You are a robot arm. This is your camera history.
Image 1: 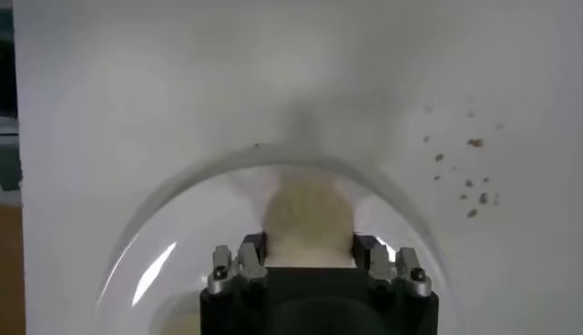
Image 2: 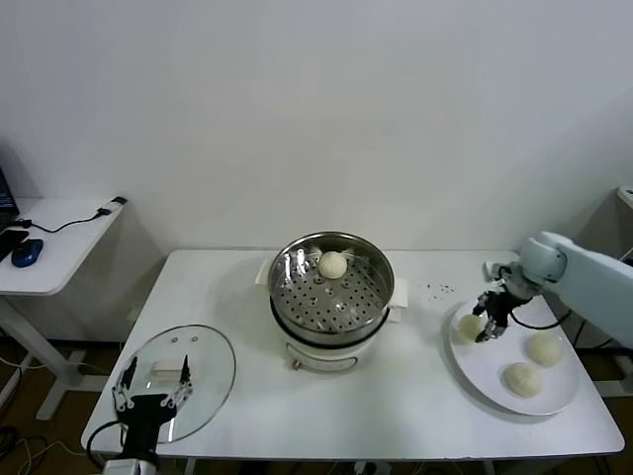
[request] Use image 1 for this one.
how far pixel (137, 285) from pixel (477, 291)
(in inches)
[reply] Approximately 13.6 in.
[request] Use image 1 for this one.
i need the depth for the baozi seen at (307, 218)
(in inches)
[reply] 11.7 in from the camera.
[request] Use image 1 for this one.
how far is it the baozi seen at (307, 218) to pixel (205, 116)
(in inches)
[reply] About 5.9 in apart.
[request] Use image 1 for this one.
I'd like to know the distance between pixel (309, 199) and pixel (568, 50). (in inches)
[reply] About 13.4 in.
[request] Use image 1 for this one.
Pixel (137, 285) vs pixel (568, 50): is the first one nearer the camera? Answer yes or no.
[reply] Yes
